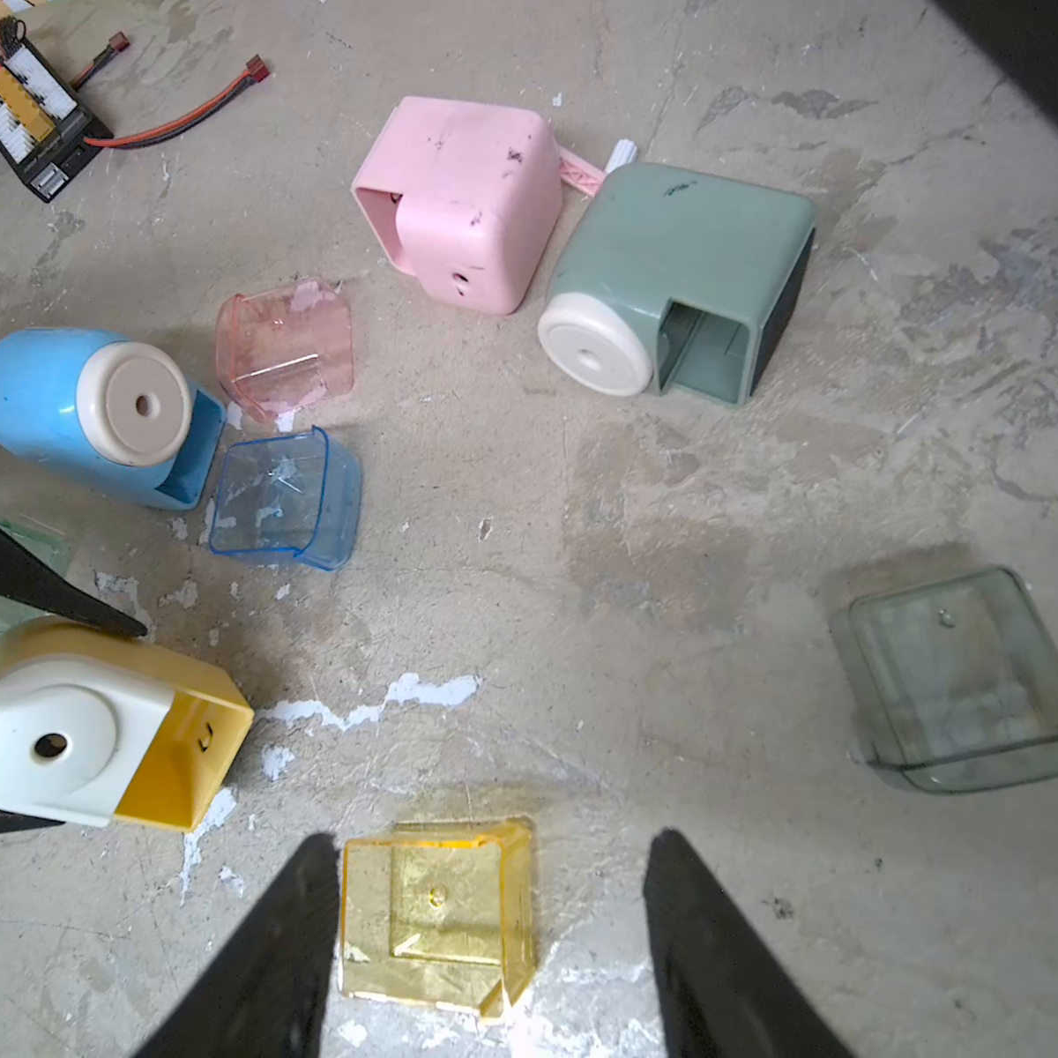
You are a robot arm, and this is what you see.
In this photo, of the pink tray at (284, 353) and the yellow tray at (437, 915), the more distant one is the pink tray.
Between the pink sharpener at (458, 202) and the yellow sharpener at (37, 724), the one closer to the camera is the yellow sharpener.
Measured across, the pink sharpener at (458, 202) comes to 88 mm.
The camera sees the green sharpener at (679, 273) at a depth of 201 mm.
